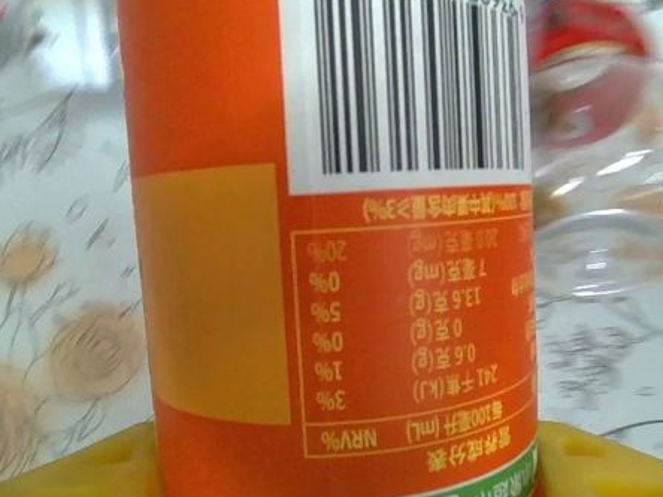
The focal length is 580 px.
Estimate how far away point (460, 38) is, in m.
0.06
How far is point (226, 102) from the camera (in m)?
0.06
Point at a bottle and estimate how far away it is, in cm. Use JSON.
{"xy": [324, 35], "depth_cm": 5.8}
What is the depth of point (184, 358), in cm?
6.7
